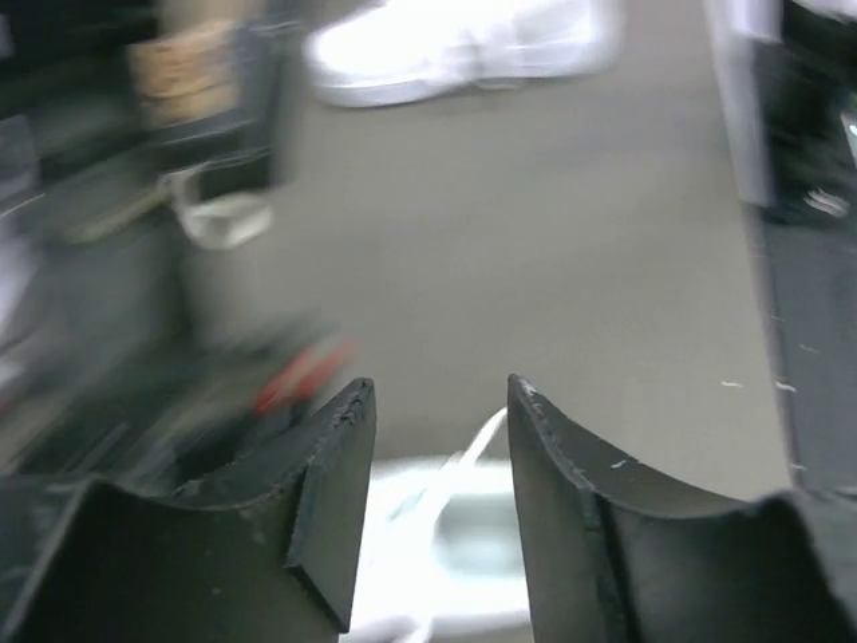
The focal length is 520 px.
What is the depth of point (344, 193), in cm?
52.1
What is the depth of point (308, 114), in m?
0.583
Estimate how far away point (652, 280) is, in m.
0.416
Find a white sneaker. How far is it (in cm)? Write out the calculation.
Pixel: (397, 52)
Opposite edges: (308, 62), (623, 23)
Apparent span = √((623 - 308)² + (62 - 23)²) = 317 px
Real span ≈ 34.7 cm
Depth = focal length × real span / apparent span = 520 × 34.7 / 317 = 56.9 cm
